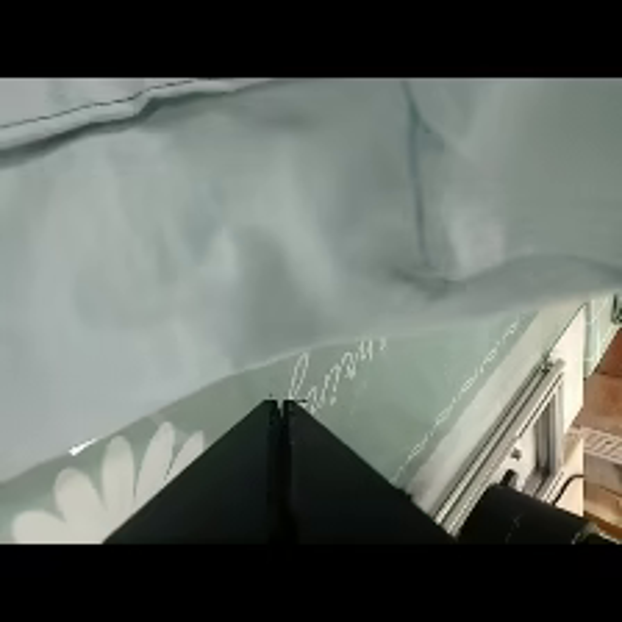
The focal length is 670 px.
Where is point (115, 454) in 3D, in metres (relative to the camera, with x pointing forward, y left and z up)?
(0.248, 0.065, -0.049)

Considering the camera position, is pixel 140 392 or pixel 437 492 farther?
pixel 437 492

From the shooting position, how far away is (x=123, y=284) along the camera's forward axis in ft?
0.771

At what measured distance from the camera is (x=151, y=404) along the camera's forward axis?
0.257m

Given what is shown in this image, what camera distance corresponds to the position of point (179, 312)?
0.258 m

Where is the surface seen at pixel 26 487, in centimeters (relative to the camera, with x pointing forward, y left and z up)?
(22.2, 8.8, -5.5)

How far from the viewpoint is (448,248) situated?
16.04 inches

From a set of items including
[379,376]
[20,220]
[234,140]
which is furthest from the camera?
[379,376]

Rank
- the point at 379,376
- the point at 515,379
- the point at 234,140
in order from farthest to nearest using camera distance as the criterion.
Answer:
the point at 515,379, the point at 379,376, the point at 234,140

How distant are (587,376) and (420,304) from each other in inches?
14.12

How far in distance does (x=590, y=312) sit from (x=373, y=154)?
0.395 m

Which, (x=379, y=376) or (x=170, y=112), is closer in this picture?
(x=170, y=112)

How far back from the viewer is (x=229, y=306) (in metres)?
0.278

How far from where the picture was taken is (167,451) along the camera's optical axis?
0.879 feet

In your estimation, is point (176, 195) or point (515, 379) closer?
point (176, 195)

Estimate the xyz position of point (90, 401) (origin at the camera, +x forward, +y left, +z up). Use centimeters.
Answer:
(23.5, 7.0, -2.8)

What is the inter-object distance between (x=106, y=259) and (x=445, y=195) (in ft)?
0.751

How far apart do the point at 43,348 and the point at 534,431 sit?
0.478 metres

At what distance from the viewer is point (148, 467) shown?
0.860 ft

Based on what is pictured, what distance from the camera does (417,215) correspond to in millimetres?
373

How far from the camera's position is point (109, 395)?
241 millimetres

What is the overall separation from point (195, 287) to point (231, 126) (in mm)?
64

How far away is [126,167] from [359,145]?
0.443ft
